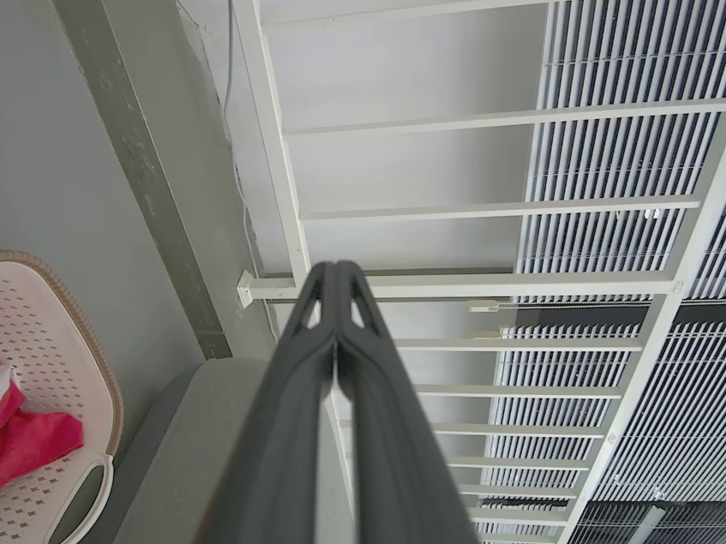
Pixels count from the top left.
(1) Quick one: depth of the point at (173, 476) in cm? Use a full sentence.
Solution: The distance between the lens and the point at (173, 476) is 56.5 cm.
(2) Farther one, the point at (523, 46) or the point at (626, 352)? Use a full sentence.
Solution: For the point at (523, 46) versus the point at (626, 352), the deeper object is the point at (626, 352).
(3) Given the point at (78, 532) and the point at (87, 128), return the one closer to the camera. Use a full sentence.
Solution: When the point at (78, 532) and the point at (87, 128) are compared by distance to the camera, the closer is the point at (78, 532).
